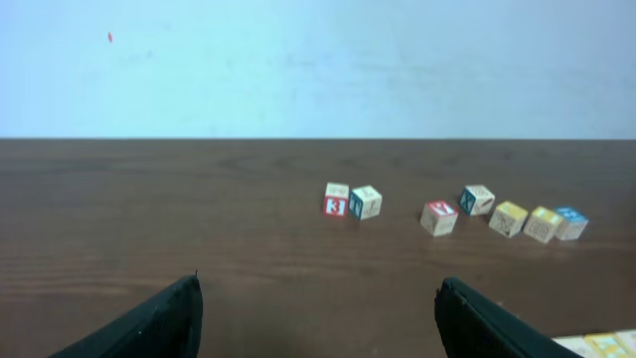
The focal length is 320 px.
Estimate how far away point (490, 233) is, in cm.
41.4
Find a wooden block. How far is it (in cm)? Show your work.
Pixel: (544, 222)
Edge pixels: (535, 239), (549, 211)
Span in the image = sqrt((549 - 535)^2 + (239 - 211)^2) = 31 px
Real span ≈ 3.9 cm
Depth = focal length * real span / span in the image = 320 * 3.9 / 31 = 40.3 cm
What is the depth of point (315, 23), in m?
0.525
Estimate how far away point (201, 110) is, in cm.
56.6
